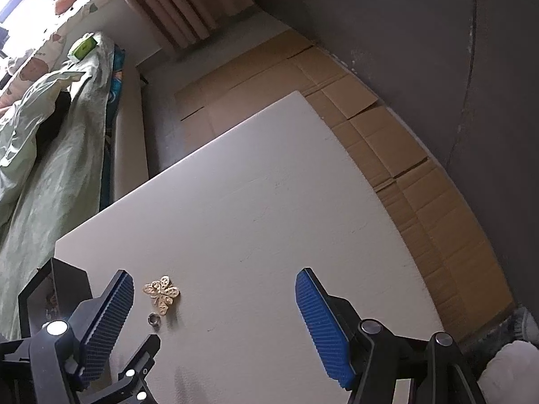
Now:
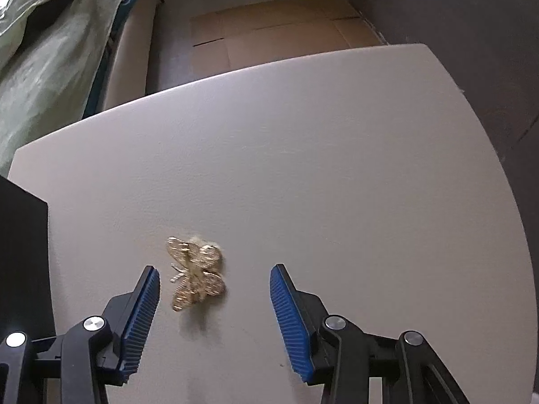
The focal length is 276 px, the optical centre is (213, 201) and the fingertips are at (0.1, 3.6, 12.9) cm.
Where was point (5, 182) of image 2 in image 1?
[58, 262]
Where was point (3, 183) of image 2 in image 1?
[57, 263]
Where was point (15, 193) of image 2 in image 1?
[66, 268]
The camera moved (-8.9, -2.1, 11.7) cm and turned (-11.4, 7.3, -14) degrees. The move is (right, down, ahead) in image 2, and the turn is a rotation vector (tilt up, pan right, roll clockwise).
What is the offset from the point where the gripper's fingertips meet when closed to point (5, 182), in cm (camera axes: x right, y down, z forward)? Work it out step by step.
In image 1: (58, 262)
Lens distortion: too large to triangulate
Estimated depth ≈ 16.1 cm
Right of the camera ≈ -15.4 cm
Down from the camera ≈ -1.4 cm
Offset = (right, down, depth) - fingertips = (-15.4, -1.4, 16.1) - (0.1, 3.6, 12.9) = (-15.5, -5.0, 3.2) cm
Would the fingertips close on that exact spot? no
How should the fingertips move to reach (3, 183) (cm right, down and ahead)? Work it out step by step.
In image 1: (57, 263)
Lens distortion: too large to triangulate
Estimated depth ≈ 15.9 cm
Right of the camera ≈ -15.5 cm
Down from the camera ≈ -1.3 cm
Offset = (right, down, depth) - fingertips = (-15.5, -1.3, 15.9) - (0.1, 3.6, 12.9) = (-15.6, -4.9, 3.0) cm
Would the fingertips close on that exact spot? no
